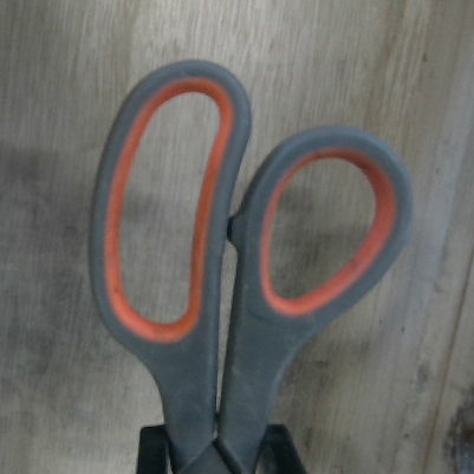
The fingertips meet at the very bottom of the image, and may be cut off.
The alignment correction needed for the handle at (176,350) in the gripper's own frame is 1.1cm left and 3.8cm up.
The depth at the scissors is 14.3cm.
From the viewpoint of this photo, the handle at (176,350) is 13.6cm away.
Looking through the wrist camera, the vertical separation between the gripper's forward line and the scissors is 1.3cm up.
